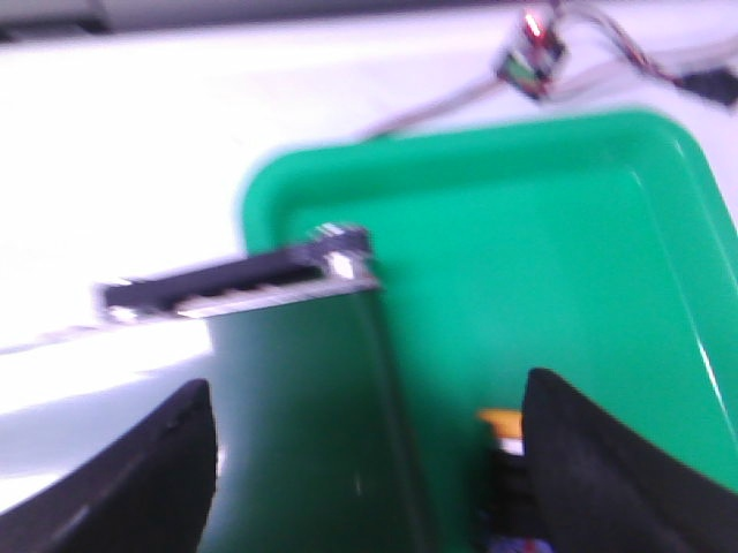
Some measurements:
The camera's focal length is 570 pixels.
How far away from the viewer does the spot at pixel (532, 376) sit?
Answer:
110 mm
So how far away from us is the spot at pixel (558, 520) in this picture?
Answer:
97 mm
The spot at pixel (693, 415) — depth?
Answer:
308 mm
